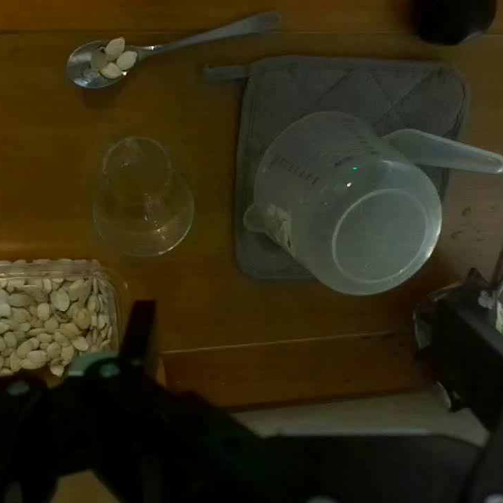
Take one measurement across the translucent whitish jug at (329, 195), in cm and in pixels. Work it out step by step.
Actual size ≈ 15.4 cm
Endpoints: (257, 174), (439, 229)
Apparent size = √((439 - 257)² + (229 - 174)²) = 190 px
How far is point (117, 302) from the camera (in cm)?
48.4
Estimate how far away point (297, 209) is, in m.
0.38
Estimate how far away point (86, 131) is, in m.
0.43
